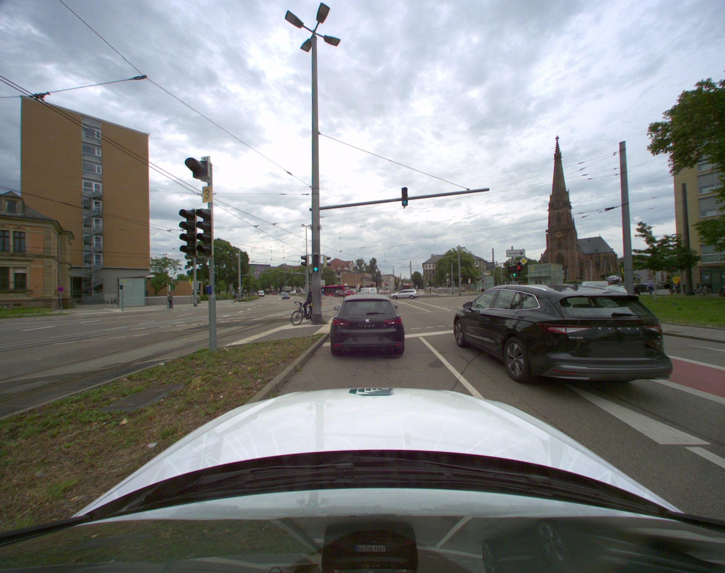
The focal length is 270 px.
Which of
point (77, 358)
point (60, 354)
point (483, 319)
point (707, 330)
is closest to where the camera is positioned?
point (483, 319)

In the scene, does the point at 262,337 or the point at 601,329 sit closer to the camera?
the point at 601,329

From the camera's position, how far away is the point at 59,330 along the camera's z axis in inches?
537

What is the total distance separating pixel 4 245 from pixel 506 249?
172 ft

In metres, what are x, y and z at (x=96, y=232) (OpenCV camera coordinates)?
(-53.58, -10.24, 53.60)

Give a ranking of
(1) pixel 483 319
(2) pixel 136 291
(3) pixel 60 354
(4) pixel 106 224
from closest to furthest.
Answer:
(1) pixel 483 319 < (3) pixel 60 354 < (2) pixel 136 291 < (4) pixel 106 224

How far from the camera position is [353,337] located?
5766 millimetres

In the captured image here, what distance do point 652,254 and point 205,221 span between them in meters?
28.3

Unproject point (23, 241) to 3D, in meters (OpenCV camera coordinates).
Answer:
(-40.36, -5.05, 31.77)

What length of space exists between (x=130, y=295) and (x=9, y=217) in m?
14.1

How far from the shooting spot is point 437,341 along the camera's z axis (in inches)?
311

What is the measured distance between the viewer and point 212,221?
20.7 ft

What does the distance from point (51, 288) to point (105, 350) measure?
39.6m

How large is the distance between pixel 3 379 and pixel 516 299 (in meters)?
9.91

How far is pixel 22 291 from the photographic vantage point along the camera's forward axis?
3119cm

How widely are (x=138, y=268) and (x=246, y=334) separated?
6794 centimetres

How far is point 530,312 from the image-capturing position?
169 inches

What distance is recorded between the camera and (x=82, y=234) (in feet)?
178

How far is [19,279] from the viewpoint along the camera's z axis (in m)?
35.6

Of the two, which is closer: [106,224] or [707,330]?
[707,330]

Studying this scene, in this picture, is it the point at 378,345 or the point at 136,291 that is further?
the point at 136,291

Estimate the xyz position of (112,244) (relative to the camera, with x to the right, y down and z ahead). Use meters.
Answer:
(-53.89, -8.47, 57.20)

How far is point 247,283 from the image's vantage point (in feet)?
206
